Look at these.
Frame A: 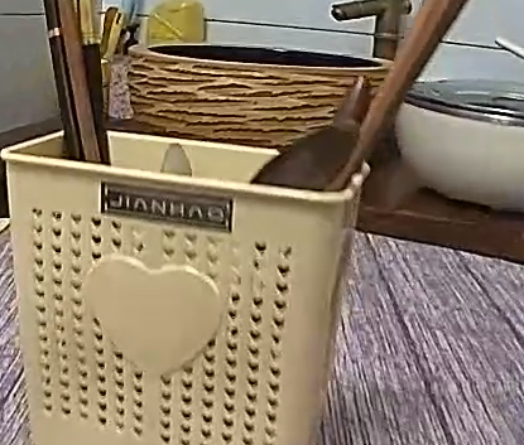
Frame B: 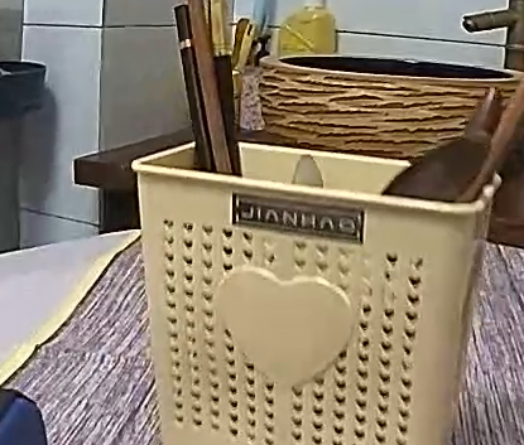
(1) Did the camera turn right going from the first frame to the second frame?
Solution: No
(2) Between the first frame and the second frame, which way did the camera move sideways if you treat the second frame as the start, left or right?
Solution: Right
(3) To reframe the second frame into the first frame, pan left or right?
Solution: Right
